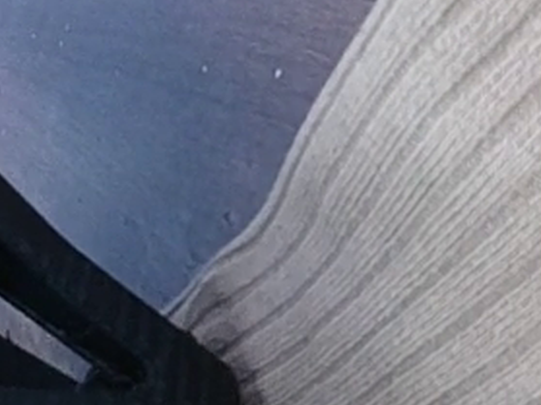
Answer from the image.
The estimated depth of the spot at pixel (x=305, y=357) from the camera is 9.5 cm.
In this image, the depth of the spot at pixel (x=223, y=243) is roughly 11.6 cm.
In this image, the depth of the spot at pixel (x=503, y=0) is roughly 7.9 cm.
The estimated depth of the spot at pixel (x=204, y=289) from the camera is 11.7 cm.
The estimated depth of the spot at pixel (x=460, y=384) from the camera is 7.5 cm.
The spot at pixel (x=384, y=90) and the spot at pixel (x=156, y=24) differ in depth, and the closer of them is the spot at pixel (x=384, y=90).
